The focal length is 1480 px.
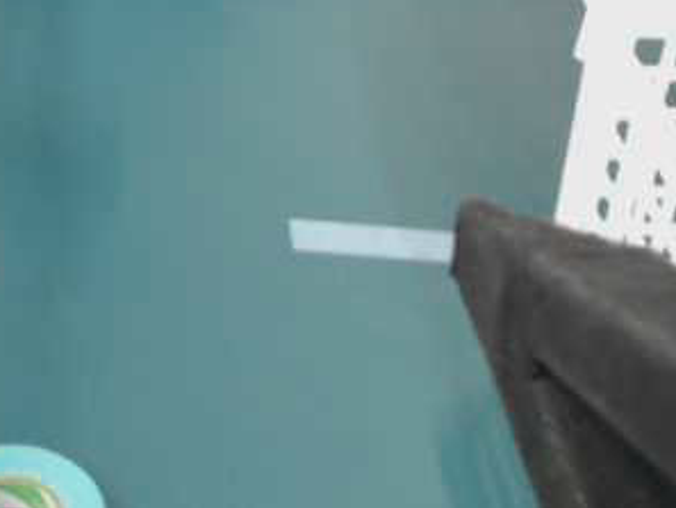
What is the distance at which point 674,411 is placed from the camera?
106 millimetres

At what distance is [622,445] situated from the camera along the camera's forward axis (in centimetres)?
13.1

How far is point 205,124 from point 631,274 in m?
0.484

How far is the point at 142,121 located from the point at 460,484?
8.27 inches

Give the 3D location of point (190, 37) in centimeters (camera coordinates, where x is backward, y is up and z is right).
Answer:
(-64.9, 9.6, -6.5)

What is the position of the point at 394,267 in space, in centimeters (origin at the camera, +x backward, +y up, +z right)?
(-54.5, -0.5, 2.1)

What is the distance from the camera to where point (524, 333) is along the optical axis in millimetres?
138

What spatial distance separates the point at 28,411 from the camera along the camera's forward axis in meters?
0.460

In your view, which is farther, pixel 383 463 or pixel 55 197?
pixel 55 197

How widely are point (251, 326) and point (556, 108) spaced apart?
8.18 inches

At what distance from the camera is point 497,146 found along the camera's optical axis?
0.619 meters

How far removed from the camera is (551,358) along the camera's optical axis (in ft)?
0.432

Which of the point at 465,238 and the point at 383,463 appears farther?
the point at 383,463

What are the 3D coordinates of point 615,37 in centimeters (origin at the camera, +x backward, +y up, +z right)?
(-47.1, 6.8, 8.6)

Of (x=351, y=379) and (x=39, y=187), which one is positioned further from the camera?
(x=39, y=187)

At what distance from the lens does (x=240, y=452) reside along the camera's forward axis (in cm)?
46.3

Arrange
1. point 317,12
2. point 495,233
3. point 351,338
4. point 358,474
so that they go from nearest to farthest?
point 495,233 < point 358,474 < point 351,338 < point 317,12

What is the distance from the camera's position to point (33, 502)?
42.6cm

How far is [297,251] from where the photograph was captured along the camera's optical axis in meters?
0.543

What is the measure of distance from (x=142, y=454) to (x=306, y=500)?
5.2 centimetres

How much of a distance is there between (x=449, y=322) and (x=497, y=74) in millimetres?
175

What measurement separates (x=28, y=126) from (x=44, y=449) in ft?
0.605

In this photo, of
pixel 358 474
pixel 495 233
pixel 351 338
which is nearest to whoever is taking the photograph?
pixel 495 233
